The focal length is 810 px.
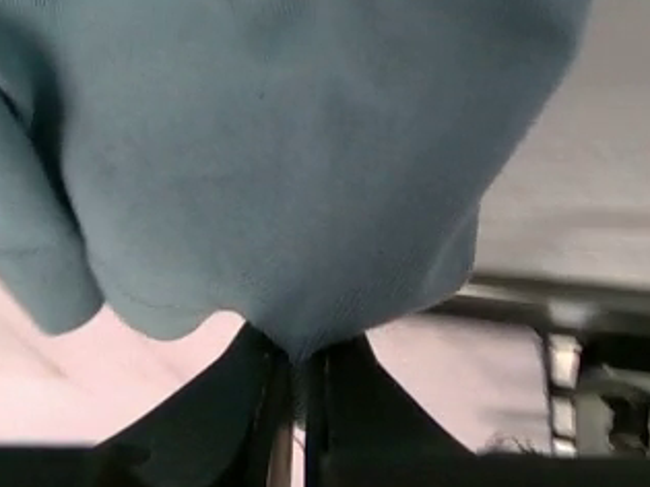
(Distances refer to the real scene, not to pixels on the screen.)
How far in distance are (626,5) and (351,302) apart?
59 mm

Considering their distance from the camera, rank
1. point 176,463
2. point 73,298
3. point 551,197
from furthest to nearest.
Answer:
point 73,298 > point 551,197 > point 176,463

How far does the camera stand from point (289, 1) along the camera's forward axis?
11.9cm

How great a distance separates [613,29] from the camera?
4.62 inches

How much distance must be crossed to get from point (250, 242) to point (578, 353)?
0.296 feet

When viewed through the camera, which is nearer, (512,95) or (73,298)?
(512,95)

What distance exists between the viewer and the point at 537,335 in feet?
0.612

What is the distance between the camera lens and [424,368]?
0.215 meters

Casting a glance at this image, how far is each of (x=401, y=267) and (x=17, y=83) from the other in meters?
0.076

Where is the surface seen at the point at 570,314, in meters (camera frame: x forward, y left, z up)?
(0.180, -0.055, -0.016)

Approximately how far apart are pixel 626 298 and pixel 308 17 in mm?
95

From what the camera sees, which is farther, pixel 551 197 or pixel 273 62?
pixel 551 197

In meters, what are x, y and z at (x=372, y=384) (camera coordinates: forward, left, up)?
(0.098, -0.006, -0.017)

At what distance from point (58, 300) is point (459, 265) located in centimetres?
9.4

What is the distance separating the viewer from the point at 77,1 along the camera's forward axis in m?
0.133

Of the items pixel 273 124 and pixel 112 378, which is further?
pixel 112 378

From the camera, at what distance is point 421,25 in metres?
0.115

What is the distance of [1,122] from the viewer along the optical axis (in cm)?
15.0

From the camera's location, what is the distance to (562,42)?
11.5 centimetres

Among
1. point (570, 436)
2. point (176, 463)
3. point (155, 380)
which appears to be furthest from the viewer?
point (155, 380)

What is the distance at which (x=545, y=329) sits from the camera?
0.186m

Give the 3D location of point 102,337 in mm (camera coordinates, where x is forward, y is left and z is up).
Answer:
(266, 73, -30)

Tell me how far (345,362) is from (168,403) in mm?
25
